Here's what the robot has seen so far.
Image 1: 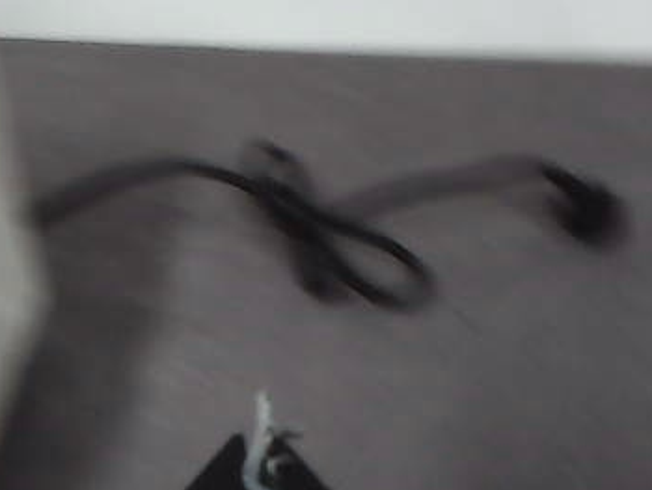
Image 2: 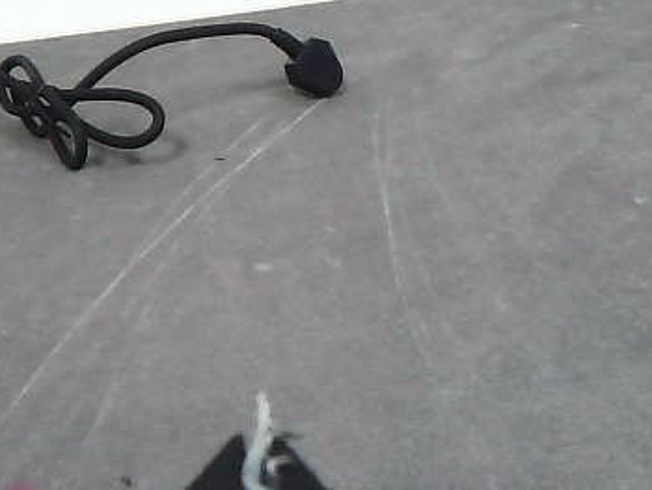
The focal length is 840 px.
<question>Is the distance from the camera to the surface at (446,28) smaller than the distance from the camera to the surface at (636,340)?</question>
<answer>no</answer>
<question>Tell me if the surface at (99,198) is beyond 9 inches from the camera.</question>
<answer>yes</answer>
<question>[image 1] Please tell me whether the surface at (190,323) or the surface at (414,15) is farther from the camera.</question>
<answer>surface at (414,15)</answer>
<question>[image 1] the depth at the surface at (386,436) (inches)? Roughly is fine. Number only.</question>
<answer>16</answer>
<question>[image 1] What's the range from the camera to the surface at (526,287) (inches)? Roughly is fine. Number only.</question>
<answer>19</answer>
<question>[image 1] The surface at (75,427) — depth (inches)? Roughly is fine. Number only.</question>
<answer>16</answer>
